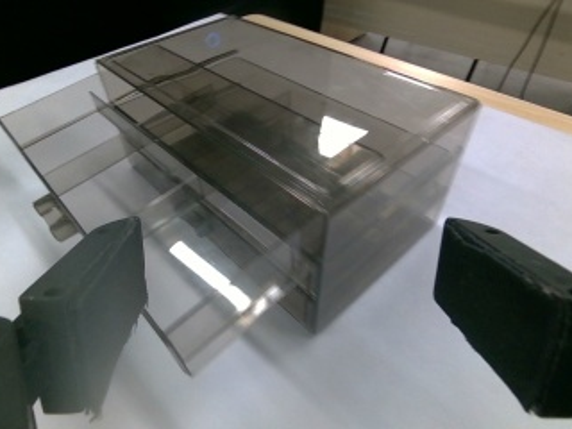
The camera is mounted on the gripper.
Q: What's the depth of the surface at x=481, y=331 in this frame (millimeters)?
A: Approximately 85mm
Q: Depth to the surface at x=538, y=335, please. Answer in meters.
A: Approximately 0.070m
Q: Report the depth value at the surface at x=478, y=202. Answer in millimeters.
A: Approximately 307mm
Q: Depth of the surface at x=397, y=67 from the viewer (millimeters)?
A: Approximately 488mm
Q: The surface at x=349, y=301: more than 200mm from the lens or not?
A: Yes
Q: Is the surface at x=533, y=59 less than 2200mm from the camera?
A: Yes
